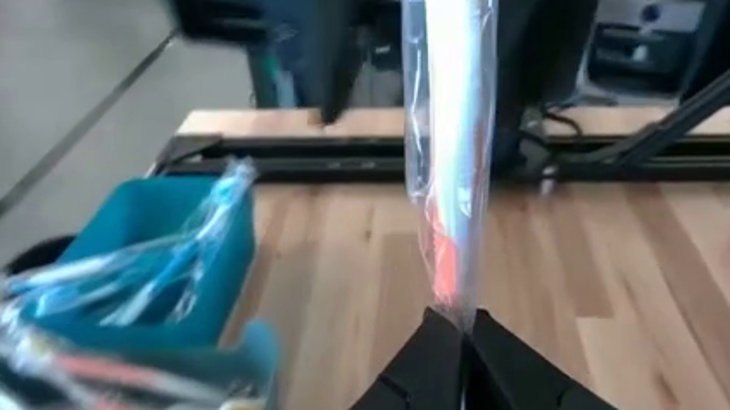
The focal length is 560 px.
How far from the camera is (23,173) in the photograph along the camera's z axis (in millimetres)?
2437

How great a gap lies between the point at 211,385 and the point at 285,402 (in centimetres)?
5.7

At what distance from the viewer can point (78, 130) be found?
2730 mm

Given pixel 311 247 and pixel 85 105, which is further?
pixel 85 105

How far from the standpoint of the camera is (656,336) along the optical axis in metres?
0.419

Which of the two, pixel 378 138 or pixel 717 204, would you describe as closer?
pixel 717 204

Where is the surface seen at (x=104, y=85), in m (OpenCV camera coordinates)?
(-1.377, -0.631, 3.126)

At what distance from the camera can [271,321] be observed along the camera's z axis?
46.7cm

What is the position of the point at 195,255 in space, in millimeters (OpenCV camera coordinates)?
(-138, 42, 468)

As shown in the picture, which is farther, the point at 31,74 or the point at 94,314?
the point at 31,74

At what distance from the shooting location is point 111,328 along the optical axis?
38.1 centimetres

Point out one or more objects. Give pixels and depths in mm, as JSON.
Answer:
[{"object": "wrapped toothbrush", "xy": [446, 123], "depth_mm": 89}]

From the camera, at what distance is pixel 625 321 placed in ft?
1.429

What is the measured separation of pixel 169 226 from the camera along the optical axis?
54.1 cm

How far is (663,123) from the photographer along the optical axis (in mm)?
564

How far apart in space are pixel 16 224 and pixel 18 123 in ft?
2.987

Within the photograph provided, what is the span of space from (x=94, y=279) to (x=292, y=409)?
0.596 feet

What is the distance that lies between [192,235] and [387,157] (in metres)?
0.253
